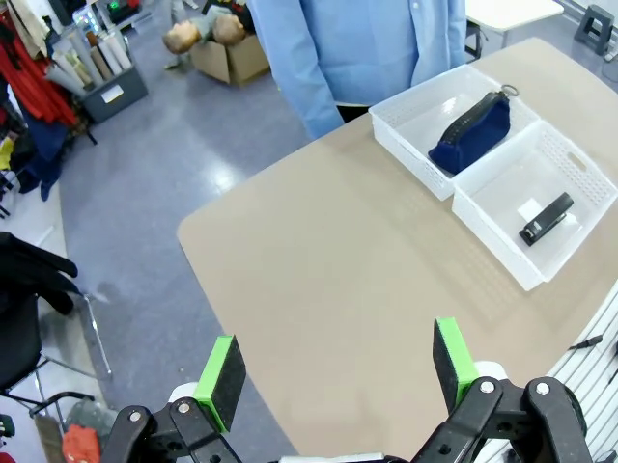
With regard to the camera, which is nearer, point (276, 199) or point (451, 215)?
point (451, 215)

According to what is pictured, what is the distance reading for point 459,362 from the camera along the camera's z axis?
0.348ft

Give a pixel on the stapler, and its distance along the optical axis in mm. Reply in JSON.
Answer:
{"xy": [546, 218], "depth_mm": 503}

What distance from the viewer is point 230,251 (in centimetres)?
59.2

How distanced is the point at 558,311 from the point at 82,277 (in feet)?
6.934

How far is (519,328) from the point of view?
0.462 metres

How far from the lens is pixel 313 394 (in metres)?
0.463

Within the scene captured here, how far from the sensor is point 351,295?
0.528 m

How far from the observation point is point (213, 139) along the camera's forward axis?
6.779ft

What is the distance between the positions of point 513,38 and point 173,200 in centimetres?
291.4

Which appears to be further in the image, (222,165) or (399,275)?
(222,165)

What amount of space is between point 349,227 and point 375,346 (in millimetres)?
204

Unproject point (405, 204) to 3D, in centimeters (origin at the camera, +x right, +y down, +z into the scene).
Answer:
(16.4, -5.6, 59.3)

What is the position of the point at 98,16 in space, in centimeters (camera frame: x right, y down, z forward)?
(-234.3, -243.0, 279.2)

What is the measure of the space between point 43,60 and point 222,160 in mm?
1556

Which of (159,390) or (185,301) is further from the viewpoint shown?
(185,301)

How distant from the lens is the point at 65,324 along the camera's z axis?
1551 millimetres

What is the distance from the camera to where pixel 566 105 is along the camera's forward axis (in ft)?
2.207
